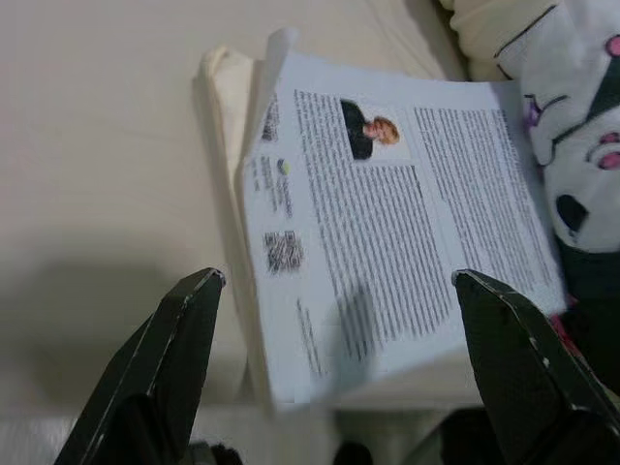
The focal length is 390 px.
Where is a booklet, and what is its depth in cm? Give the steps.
Pixel: (386, 181)
Edges: (358, 69), (422, 364)
Size in pixels = sqrt((422 - 358)**2 + (364 - 69)**2) = 302 px
Actual size ~ 16.0 cm
Distance = focal length * actual size / size in pixels = 390 * 16.0 / 302 = 20.7 cm
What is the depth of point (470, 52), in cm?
27.0
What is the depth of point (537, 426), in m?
0.070
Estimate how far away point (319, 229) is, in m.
0.168
